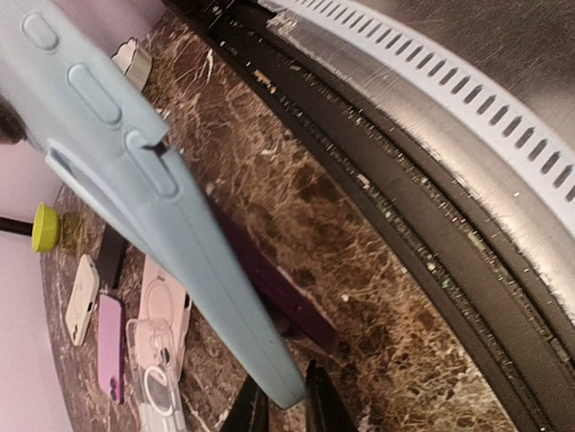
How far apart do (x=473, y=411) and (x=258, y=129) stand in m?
0.266

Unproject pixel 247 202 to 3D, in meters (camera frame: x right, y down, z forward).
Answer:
(-0.027, -0.011, 0.253)

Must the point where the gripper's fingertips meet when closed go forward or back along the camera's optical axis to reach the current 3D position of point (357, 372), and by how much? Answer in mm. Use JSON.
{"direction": "forward", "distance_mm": 83}

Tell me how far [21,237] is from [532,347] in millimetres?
1064

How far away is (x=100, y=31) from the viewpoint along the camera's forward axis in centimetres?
47.9

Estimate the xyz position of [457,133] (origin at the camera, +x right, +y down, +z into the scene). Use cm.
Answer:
(11.0, -5.1, 16.5)

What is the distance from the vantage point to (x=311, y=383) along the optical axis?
7.9 cm

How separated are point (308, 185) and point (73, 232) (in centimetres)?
50.5

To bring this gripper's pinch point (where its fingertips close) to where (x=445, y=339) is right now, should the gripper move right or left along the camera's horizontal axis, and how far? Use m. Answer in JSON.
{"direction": "right", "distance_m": 0.092}

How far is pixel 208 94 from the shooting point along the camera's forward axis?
1.038 ft

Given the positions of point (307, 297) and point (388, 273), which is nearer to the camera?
point (388, 273)

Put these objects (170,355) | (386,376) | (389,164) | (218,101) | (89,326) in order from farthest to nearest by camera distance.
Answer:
1. (89,326)
2. (218,101)
3. (170,355)
4. (389,164)
5. (386,376)

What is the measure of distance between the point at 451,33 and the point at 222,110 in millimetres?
222

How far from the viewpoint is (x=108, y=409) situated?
1.129ft

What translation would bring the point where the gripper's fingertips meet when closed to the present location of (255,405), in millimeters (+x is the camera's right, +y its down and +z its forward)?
(-9, -5, -22)

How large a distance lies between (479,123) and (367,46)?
0.108 metres

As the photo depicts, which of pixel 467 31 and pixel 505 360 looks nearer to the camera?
pixel 505 360

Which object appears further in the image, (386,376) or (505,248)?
(386,376)

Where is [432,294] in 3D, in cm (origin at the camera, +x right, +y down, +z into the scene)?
(8.8, 4.5, 16.1)

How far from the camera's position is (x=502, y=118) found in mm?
148

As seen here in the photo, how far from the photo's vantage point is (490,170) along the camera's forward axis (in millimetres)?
150

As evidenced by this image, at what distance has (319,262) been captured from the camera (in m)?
0.206

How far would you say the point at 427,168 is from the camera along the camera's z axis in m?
0.174

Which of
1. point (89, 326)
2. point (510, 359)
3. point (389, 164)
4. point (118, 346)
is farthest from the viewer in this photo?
point (89, 326)

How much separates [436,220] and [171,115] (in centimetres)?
32.2

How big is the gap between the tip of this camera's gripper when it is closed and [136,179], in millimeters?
80

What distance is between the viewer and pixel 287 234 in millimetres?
225
